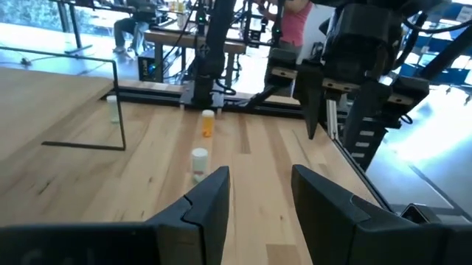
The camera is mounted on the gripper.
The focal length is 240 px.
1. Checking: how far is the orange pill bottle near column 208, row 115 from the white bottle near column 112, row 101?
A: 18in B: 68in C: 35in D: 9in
D
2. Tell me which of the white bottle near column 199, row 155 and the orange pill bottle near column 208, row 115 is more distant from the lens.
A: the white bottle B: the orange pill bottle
B
